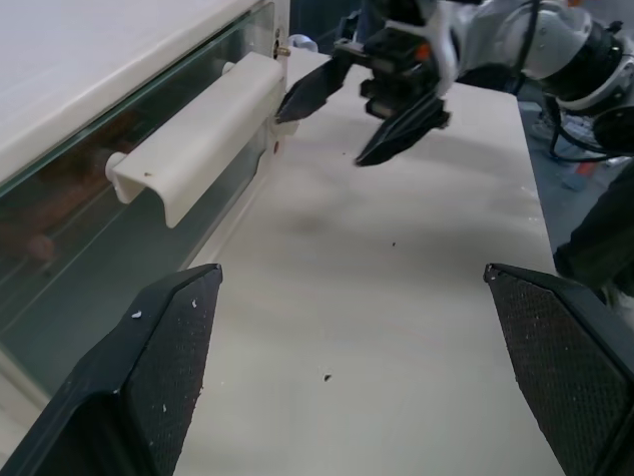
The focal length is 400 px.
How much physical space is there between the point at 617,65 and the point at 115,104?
0.362 m

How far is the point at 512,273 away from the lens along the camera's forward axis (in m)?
0.092

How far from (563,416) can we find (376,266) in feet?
0.878

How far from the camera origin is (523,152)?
0.490 m

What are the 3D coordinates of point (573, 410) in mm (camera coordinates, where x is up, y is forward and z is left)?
(-30, 68, -45)

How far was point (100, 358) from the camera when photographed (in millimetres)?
63

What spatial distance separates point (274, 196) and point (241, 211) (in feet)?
0.129

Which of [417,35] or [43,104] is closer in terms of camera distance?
[43,104]

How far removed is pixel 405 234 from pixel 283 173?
5.39 inches

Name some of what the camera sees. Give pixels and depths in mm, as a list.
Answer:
- bar handle (202,137): 185 mm

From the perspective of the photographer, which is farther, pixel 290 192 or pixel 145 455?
pixel 290 192

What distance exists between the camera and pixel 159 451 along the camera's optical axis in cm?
6.5

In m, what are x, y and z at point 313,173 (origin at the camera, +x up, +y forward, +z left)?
(0.066, 0.409, 0.003)

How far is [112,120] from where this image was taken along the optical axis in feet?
0.547

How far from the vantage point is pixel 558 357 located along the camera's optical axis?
0.073 metres

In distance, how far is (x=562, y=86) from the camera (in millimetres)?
320

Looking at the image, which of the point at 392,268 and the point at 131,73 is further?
the point at 392,268

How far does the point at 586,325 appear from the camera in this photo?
67 millimetres
